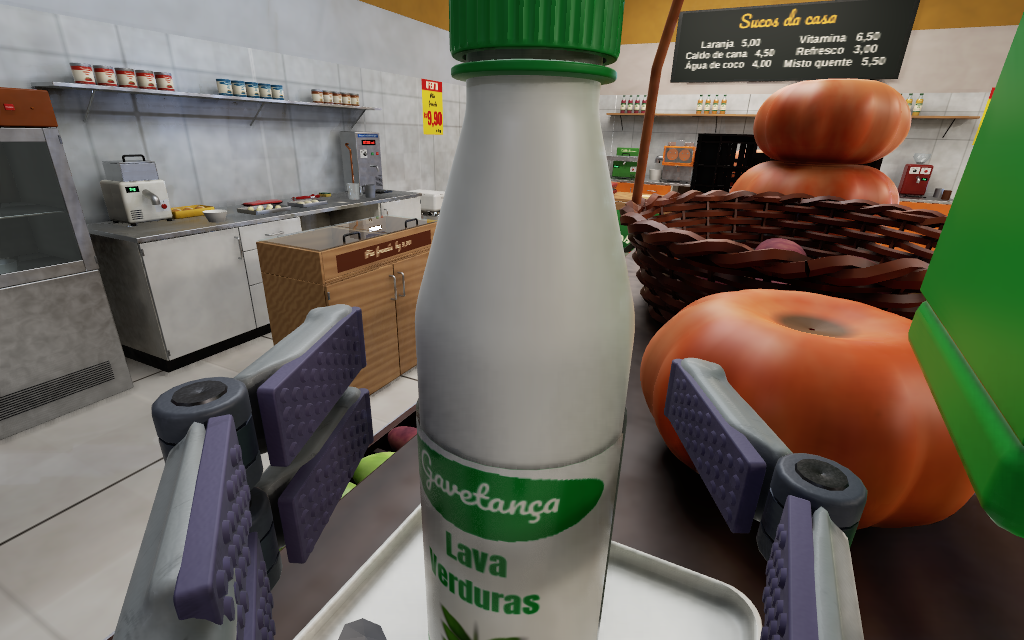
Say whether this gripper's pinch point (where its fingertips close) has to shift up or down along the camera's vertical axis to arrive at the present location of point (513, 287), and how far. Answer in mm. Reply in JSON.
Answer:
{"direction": "up", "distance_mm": 28}

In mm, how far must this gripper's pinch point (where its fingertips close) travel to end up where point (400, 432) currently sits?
871

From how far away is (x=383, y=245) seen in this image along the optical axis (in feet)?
8.73

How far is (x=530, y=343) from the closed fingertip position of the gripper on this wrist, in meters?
0.04

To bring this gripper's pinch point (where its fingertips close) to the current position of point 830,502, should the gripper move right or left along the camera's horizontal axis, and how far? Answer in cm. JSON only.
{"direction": "right", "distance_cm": 5.4}

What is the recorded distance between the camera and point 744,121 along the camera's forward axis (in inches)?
253.88

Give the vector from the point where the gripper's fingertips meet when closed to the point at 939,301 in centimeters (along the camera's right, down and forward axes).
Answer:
(13.0, -2.8, 1.6)

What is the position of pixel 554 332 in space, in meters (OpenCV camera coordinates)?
(0.008, 0.002, 0.091)

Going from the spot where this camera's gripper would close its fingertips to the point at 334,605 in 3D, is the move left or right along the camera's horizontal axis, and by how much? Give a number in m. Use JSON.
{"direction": "left", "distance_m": 0.074}

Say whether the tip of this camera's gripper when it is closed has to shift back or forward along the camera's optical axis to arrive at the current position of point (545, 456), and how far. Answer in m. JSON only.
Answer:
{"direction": "back", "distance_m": 0.032}

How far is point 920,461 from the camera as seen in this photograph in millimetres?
206

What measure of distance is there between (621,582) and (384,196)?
15.215ft

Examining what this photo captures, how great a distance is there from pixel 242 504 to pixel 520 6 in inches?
3.57

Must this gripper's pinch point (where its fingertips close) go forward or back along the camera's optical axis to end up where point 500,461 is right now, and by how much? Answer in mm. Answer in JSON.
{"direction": "back", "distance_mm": 31}

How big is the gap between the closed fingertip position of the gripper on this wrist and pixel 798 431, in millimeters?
152

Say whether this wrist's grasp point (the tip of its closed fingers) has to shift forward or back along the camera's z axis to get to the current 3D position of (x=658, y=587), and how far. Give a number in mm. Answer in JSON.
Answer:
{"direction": "forward", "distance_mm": 84}

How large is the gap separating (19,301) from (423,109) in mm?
4314

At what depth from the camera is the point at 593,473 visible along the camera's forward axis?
10.6 centimetres

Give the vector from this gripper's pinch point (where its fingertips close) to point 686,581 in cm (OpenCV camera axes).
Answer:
(7.7, 9.5, 8.3)

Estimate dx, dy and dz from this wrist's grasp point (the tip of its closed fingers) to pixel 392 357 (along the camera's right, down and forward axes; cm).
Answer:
(-72.3, 20.4, 275.9)
